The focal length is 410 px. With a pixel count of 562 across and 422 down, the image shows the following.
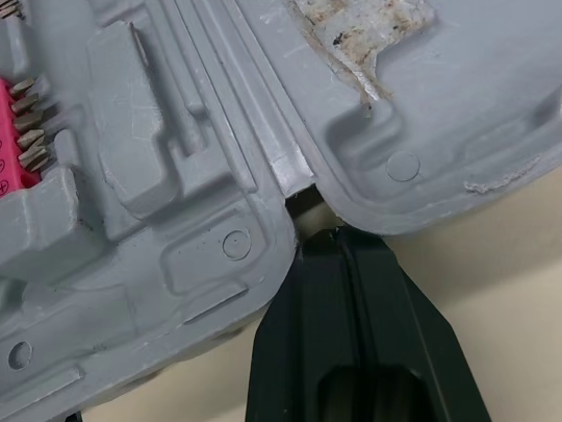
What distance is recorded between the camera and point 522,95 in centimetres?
9.3

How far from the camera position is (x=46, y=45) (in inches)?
5.97

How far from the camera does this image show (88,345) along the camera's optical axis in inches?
4.29

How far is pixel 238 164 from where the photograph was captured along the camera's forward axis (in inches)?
3.81

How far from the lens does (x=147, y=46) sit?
0.132 metres

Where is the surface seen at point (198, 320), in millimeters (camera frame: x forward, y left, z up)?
(86, 17, -23)

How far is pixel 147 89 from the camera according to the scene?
0.117m

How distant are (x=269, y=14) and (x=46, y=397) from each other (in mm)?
109

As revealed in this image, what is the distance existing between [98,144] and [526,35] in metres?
0.117

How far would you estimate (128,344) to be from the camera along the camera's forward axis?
0.295ft

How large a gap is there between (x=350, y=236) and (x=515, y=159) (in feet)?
0.119

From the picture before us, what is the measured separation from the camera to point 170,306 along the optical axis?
0.105m

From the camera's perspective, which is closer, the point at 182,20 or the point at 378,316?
the point at 378,316

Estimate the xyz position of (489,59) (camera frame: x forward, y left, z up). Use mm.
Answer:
(100, -53, 38)

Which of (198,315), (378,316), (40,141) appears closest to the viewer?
(378,316)

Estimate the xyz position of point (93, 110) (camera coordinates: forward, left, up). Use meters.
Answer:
(0.120, 0.055, 0.029)

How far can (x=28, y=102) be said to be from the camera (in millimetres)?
137

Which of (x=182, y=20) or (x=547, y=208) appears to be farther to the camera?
(x=182, y=20)

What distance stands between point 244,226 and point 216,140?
0.024 metres

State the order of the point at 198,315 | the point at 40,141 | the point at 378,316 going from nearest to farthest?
the point at 378,316
the point at 198,315
the point at 40,141

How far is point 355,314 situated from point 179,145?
0.226 feet

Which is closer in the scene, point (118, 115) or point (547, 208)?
point (547, 208)

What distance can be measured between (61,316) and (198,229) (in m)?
0.046
